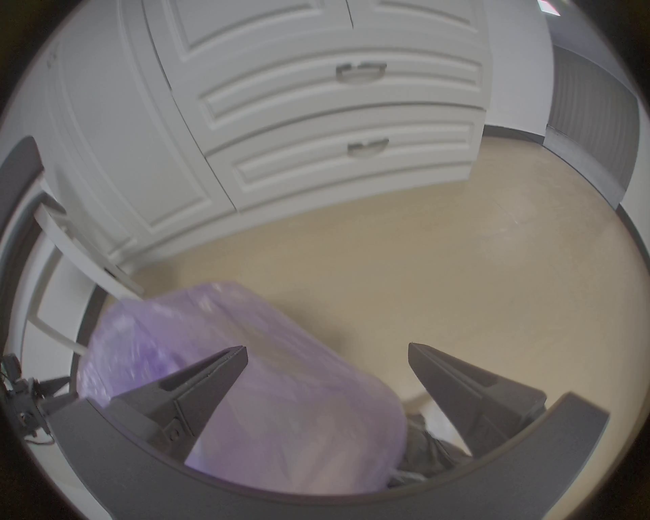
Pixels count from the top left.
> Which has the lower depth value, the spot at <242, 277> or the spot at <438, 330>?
spot at <438, 330>
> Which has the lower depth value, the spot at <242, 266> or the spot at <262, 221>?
spot at <242, 266>
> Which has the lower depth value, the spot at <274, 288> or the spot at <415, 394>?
spot at <415, 394>
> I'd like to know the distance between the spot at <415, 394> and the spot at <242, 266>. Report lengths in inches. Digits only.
18.4
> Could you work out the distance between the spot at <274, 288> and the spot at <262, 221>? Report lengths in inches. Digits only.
10.3
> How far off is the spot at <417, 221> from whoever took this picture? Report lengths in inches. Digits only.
16.6
